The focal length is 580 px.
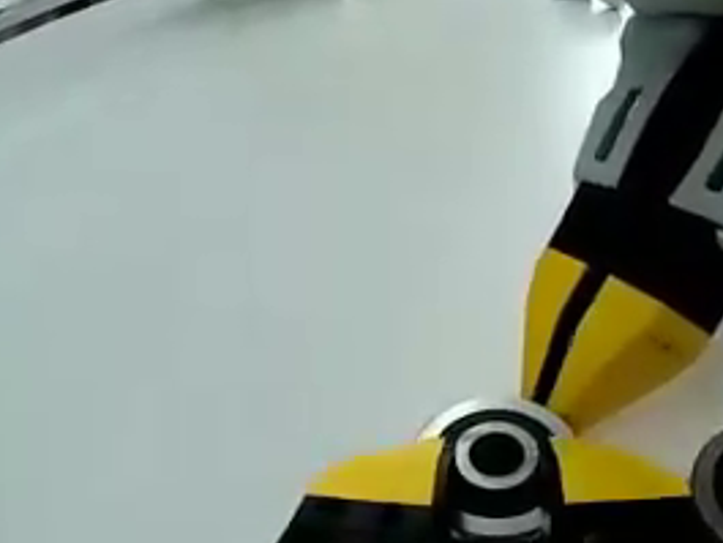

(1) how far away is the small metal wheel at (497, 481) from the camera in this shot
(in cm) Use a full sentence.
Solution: The distance between the lens and the small metal wheel at (497, 481) is 12.1 cm.
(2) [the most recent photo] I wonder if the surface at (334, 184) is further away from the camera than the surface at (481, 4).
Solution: no
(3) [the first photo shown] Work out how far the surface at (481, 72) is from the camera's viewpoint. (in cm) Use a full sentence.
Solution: The distance between the lens and the surface at (481, 72) is 39.5 cm.
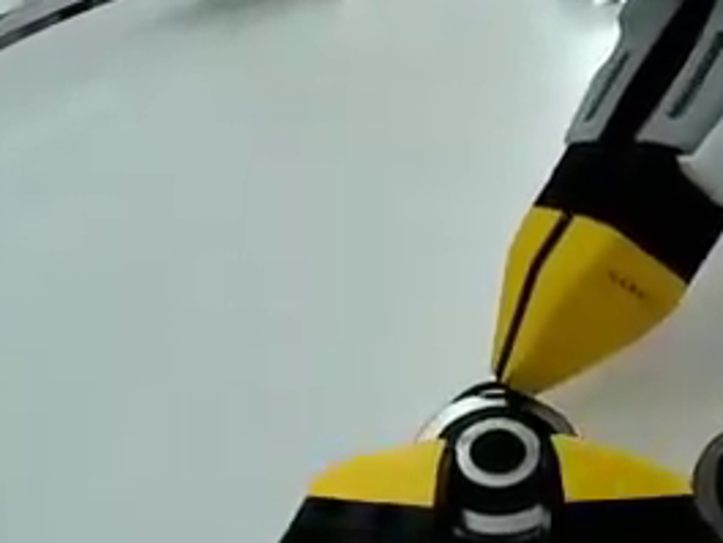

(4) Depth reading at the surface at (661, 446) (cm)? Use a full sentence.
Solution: The distance between the lens and the surface at (661, 446) is 13.8 cm.
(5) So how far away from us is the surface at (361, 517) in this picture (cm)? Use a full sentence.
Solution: Seen from the camera, the surface at (361, 517) lies at a depth of 8.5 cm.
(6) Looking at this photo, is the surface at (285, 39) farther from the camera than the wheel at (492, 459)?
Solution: yes
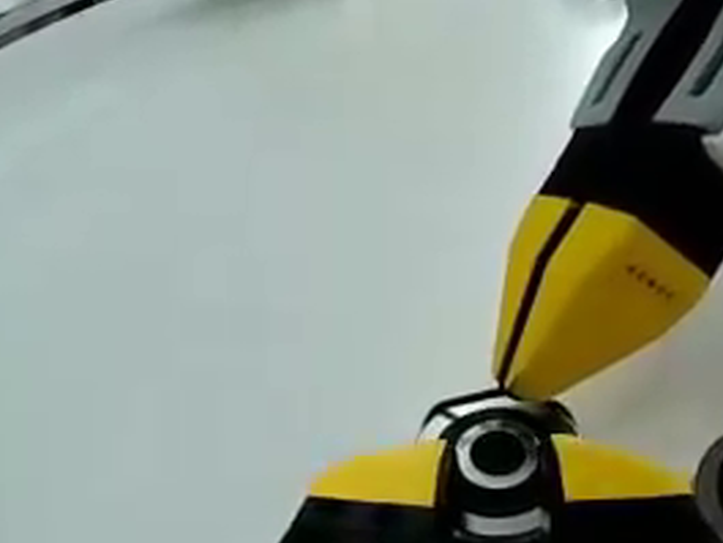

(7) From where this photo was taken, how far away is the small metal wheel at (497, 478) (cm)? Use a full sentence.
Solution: Relative to the camera, the small metal wheel at (497, 478) sits at a depth of 12.2 cm.
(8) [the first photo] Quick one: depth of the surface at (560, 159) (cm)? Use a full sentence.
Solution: The distance from the camera to the surface at (560, 159) is 27.6 cm.
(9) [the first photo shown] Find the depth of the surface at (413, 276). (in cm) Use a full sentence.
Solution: Judging by eye, the surface at (413, 276) is 21.7 cm from the camera.
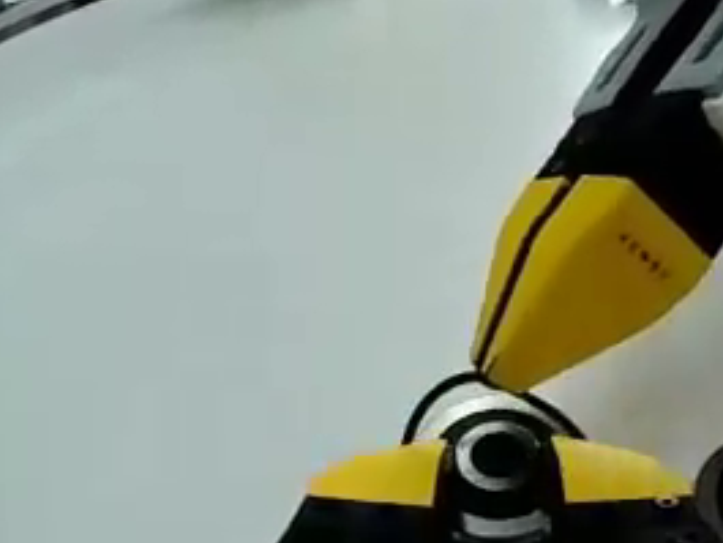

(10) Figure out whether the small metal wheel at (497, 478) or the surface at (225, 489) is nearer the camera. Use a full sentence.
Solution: Measured from the camera, the closer of the surface at (225, 489) and the small metal wheel at (497, 478) is the small metal wheel at (497, 478).
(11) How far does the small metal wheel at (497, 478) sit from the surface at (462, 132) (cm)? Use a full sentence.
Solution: In the real scene, the surface at (462, 132) and the small metal wheel at (497, 478) are separated by 22.2 cm, point to point.
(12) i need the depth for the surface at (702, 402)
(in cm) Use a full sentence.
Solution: Judging by eye, the surface at (702, 402) is 14.5 cm from the camera.
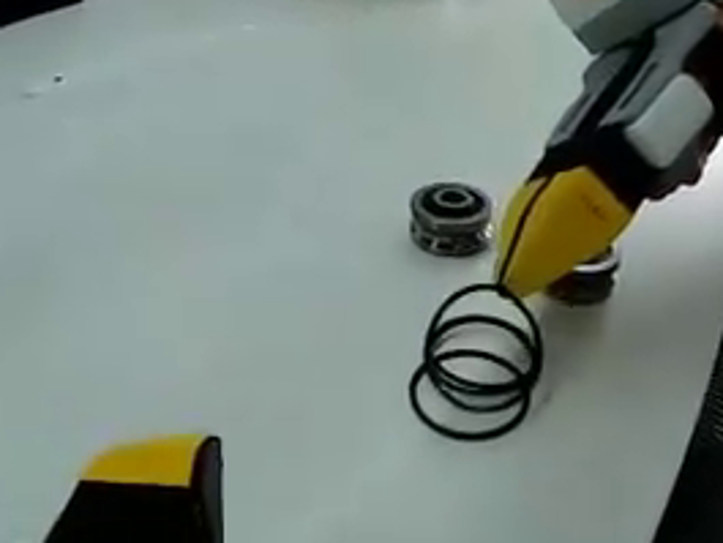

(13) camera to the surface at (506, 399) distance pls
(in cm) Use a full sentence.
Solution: Judging by eye, the surface at (506, 399) is 20.7 cm from the camera.
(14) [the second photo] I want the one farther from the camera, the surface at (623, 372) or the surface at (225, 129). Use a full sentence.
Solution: For the surface at (623, 372) versus the surface at (225, 129), the deeper object is the surface at (225, 129).
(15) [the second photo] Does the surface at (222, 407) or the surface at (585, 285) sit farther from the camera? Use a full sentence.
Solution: Seen from the camera, of the surface at (222, 407) and the surface at (585, 285) the further one is the surface at (222, 407).
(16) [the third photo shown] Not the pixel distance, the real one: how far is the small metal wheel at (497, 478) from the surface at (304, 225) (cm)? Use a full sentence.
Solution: The distance from the small metal wheel at (497, 478) to the surface at (304, 225) is 15.7 cm.
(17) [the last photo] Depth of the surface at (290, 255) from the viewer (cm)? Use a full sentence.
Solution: Measured from the camera, the surface at (290, 255) is 28.3 cm away.
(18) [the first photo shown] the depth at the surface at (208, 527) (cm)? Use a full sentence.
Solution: The range from the camera to the surface at (208, 527) is 14.3 cm.
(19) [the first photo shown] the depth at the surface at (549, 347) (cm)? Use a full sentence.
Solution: The camera sees the surface at (549, 347) at a depth of 14.6 cm.
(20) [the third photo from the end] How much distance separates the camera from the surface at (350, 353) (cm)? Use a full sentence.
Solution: The surface at (350, 353) is at a depth of 18.9 cm.
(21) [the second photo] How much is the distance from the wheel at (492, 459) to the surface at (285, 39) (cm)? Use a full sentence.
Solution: The estimated distance from the surface at (285, 39) to the wheel at (492, 459) is 48.5 cm.
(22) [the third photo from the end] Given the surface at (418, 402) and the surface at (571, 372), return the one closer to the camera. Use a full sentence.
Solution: Of the surface at (418, 402) and the surface at (571, 372), the shallower in depth is the surface at (571, 372).
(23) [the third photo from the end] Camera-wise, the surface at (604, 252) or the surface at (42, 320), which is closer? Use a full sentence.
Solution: From the camera's viewpoint, the closer of the surface at (604, 252) and the surface at (42, 320) is the surface at (604, 252).
